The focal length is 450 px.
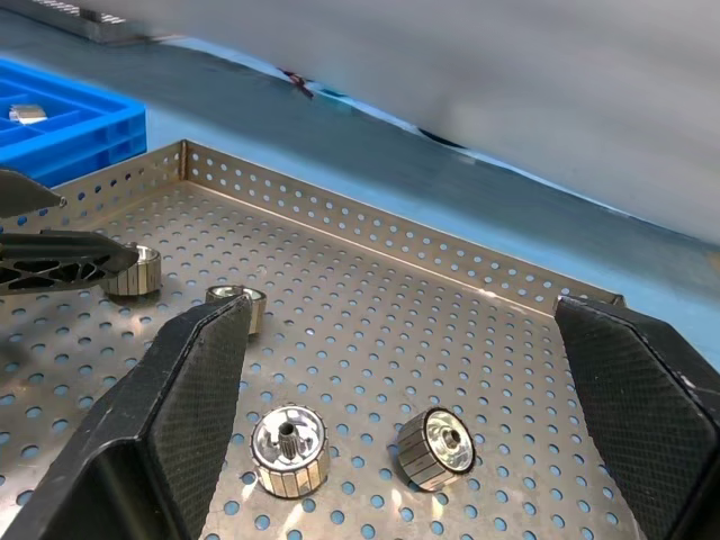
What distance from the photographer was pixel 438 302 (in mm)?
348

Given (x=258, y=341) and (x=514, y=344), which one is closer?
(x=258, y=341)

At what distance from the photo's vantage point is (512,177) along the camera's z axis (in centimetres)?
64.4

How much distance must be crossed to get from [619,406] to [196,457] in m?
0.071

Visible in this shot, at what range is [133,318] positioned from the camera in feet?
0.860

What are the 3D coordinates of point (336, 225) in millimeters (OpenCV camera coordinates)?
(-17, -41, 389)

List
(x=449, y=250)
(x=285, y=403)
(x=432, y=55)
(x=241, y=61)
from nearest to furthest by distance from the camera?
1. (x=285, y=403)
2. (x=449, y=250)
3. (x=432, y=55)
4. (x=241, y=61)

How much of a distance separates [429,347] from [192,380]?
9.71 inches

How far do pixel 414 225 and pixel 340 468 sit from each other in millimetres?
212

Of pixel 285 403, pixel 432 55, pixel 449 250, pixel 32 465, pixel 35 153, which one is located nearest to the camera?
pixel 32 465

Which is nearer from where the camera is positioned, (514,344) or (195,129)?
(514,344)

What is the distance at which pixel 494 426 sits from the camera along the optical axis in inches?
10.18

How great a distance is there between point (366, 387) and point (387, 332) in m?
0.056

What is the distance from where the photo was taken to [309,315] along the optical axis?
0.987ft

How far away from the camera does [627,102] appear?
0.555 m

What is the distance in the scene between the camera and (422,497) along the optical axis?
0.212 meters

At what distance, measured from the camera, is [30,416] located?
7.91 inches

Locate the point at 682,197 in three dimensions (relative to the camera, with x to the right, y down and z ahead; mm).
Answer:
(434, -101, 590)

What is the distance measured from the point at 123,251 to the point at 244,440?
0.368ft

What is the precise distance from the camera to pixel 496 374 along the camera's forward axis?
0.971ft

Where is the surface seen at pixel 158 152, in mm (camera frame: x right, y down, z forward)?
(-164, -100, 367)

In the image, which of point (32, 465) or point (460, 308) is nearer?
point (32, 465)

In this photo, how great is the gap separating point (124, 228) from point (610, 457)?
341mm
